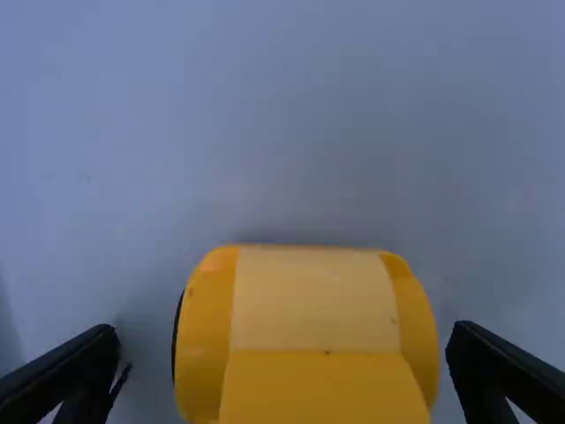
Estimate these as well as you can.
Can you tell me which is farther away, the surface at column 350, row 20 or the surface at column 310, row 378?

surface at column 350, row 20

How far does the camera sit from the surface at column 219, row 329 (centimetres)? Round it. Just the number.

7

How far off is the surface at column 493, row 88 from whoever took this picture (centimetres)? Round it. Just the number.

11

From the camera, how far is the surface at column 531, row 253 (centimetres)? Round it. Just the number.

11

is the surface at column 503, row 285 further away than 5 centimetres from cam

yes

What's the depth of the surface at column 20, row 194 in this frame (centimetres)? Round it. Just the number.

10

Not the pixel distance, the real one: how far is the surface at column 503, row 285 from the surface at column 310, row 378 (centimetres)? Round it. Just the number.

8

